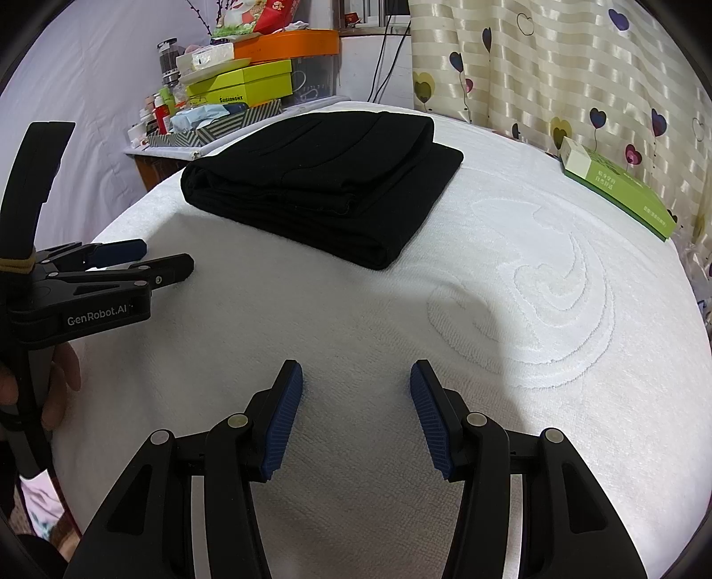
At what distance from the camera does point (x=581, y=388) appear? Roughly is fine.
About 0.11 m.
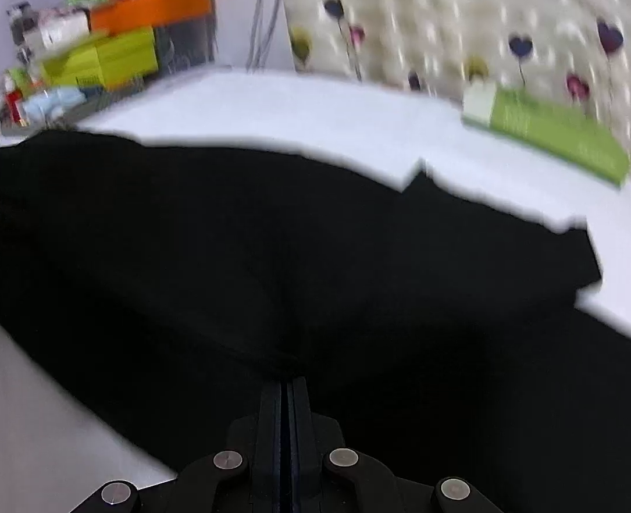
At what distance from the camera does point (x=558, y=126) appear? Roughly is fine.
About 0.35 m.
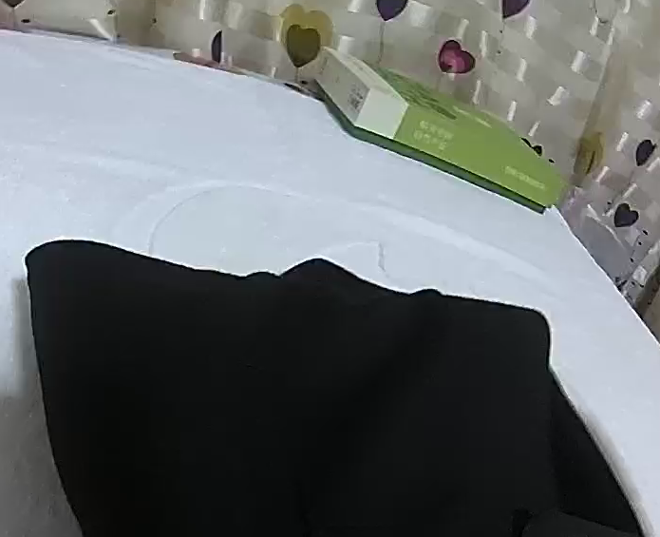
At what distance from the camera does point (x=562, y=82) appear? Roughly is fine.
About 0.74 m.
